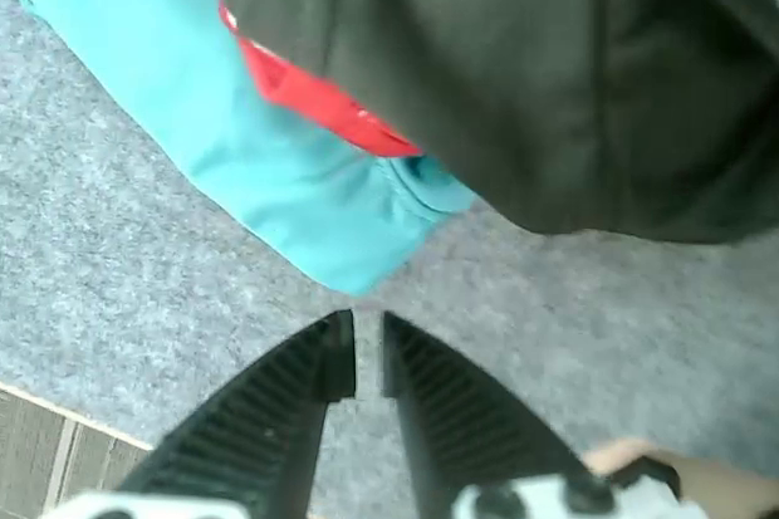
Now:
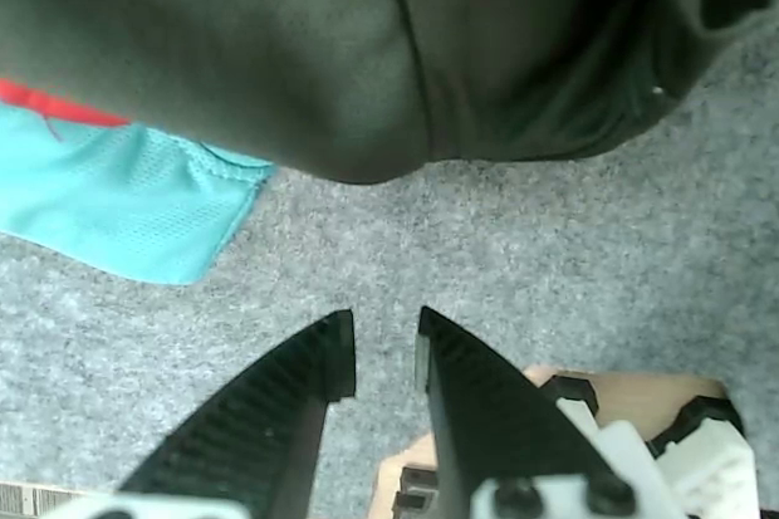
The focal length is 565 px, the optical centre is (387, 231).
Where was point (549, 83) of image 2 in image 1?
[701, 183]
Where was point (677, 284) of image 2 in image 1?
[772, 387]
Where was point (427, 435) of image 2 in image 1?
hidden
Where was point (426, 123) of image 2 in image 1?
[599, 196]
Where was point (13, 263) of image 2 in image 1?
[216, 254]
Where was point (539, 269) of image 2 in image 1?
[649, 348]
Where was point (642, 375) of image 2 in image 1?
[727, 469]
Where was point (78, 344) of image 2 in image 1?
[242, 332]
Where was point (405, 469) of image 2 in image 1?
hidden
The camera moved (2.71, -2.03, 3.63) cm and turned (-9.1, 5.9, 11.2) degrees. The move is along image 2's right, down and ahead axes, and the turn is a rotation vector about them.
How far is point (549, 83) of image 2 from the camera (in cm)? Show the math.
Same point in image 1: (701, 183)
Lens distortion: small
With the camera's turn undone = (701, 183) rotated by (9.1, -5.9, -11.2) degrees = (615, 41)
Parallax in x = 615 - 549 = 66 px
Pixels from centre = 615 - 387 = 228 px
Depth = (focal length * move right - pixels from centre * move ahead) / parallax = (565 * 2.71 - 228 * 3.63) / 66 = (1531.15 - 827.64) / 66 = 703.51 / 66 = 10.7 cm
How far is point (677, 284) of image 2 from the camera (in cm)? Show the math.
Same point in image 1: (772, 387)
Lens distortion: small
With the camera's turn undone = (772, 387) rotated by (9.1, -5.9, -11.2) degrees = (698, 222)
Parallax in y = 222 - 284 = -62 px
Pixels from centre = 222 - 231 = -9 px
Depth = (focal length * move down - pixels from centre * move ahead) / parallax = (565 * (-2.03) - (-9) * 3.63) / (-62) = (-1146.95 - (-32.67)) / (-62) = -1114.28 / (-62) = 18.0 cm
